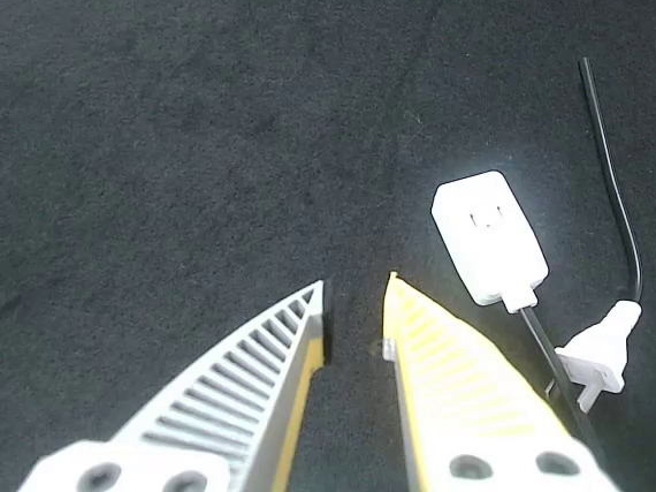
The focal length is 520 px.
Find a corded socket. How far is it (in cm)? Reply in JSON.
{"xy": [489, 239], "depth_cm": 20.3}
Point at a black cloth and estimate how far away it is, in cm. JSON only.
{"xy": [236, 118], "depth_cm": 25.2}
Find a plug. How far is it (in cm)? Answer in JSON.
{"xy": [594, 356], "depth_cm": 18.5}
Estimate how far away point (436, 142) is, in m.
0.247
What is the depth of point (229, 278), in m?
0.215
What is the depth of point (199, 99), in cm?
25.7
